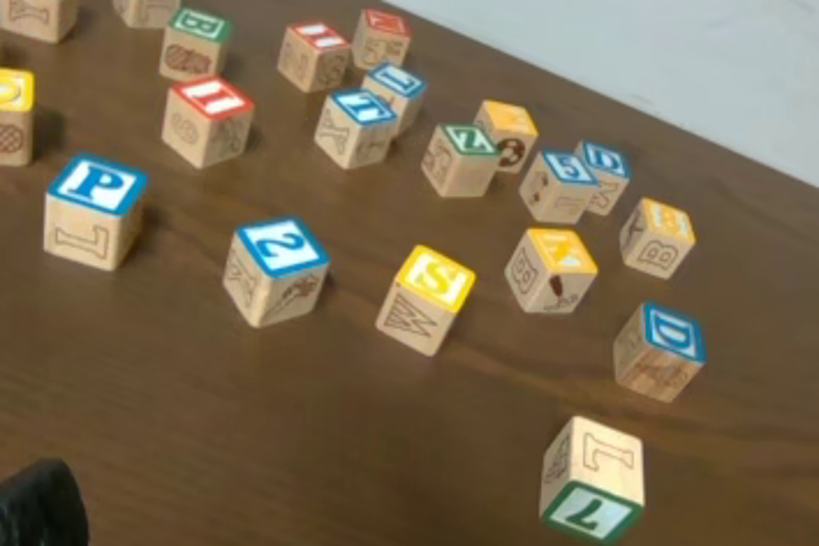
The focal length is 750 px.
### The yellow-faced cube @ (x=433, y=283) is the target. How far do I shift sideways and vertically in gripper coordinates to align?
left by 0.006 meters; down by 0.079 meters

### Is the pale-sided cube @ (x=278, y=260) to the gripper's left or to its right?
left

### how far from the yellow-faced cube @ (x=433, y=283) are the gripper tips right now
0.225 meters

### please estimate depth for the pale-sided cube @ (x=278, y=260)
0.296 meters

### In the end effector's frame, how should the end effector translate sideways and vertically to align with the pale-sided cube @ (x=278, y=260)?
left by 0.066 meters; down by 0.060 meters

